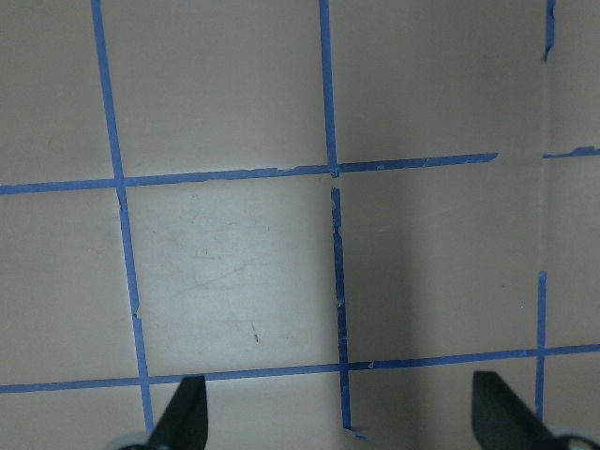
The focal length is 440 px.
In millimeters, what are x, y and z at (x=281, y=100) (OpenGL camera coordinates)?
(-28, 134, -474)

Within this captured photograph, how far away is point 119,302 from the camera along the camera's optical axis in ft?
1.68

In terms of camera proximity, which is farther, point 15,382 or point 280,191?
point 15,382

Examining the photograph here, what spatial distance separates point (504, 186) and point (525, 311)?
0.16m

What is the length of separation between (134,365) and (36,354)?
4.59 inches

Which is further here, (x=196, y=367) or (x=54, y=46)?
(x=196, y=367)

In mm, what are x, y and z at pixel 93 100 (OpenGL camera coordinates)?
(-229, 132, -468)

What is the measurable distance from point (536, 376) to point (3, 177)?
2.191ft

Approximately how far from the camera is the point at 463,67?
47.2 centimetres

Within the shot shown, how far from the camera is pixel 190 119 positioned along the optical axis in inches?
18.70

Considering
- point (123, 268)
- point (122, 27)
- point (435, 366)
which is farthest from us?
point (435, 366)

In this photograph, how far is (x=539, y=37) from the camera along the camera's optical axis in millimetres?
468

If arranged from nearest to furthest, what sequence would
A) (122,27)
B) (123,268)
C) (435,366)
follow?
(122,27), (123,268), (435,366)

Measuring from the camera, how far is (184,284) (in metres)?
0.51

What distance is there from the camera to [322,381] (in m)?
0.54

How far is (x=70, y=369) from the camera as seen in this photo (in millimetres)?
525

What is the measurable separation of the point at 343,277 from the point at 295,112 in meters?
0.19

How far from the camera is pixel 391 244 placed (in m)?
0.51

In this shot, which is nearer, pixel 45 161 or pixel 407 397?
pixel 45 161

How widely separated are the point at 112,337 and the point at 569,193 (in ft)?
1.83

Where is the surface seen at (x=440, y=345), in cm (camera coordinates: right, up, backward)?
(16.1, -14.7, -53.2)

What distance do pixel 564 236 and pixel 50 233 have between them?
0.59 meters

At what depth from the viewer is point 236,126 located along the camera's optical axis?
0.48m
